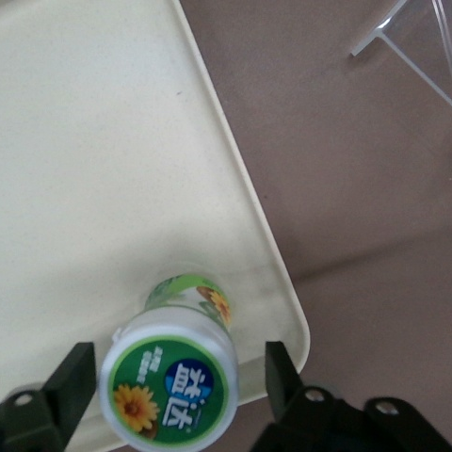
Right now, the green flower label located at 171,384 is 2.1 cm from the gripper tips.
